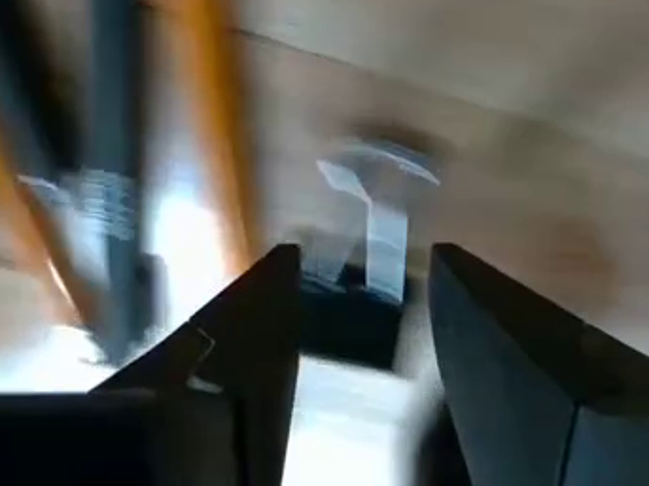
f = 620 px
1. Ignoring left-right and up-down, how far ahead of the fingers along the gripper's pointing direction is the dark pen at 110,52?
0.4 in
2. fingertips to the small black binder clip at 354,288 under 2 in? Return a boolean.
True
3. Find the left/right offset of the dark pen at 110,52 relative to the tips of the gripper.
Left 1.8 in
